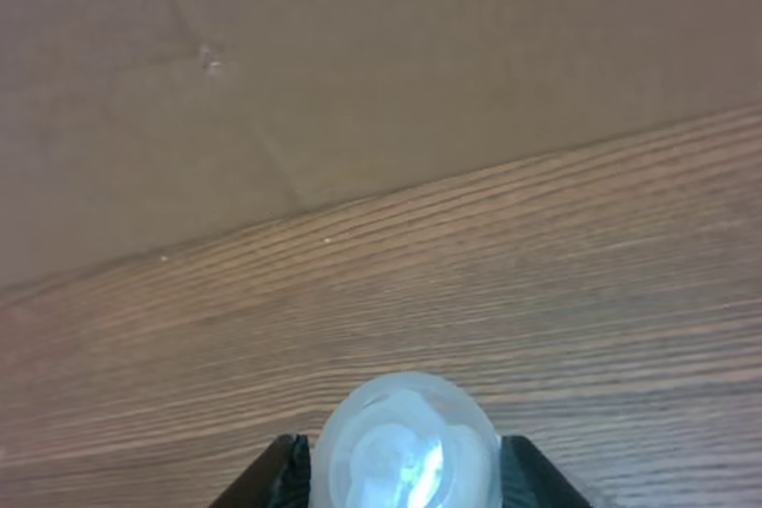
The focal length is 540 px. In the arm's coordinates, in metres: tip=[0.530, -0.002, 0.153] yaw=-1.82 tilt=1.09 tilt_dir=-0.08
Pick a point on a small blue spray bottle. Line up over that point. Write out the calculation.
Small blue spray bottle: pixel (403, 472)
Going straight down, the gripper lands at: (401, 473)
Error right in the picture ≈ 0.000 m
Error up in the picture ≈ 0.000 m
Picture right, in the arm's axes = (cos(yaw), sin(yaw)) = (cos(-1.82), sin(-1.82)) = (-0.247, -0.969)
Picture up, in the arm's axes = (-sin(yaw), cos(yaw)) = (0.969, -0.247)
Move = error right × picture right + error up × picture up = 0.000 × (-0.247, -0.969) + 0.000 × (0.969, -0.247) = (0.000, 0.000) m
Goal = tip + move = (0.530, -0.002) + (0.000, 0.000) = (0.530, -0.002) m
Length of the move = √(0.000² + 0.000²) = 0.000 m
Lined up already (within 0.02 m)? 0.000 < 0.02, so yes
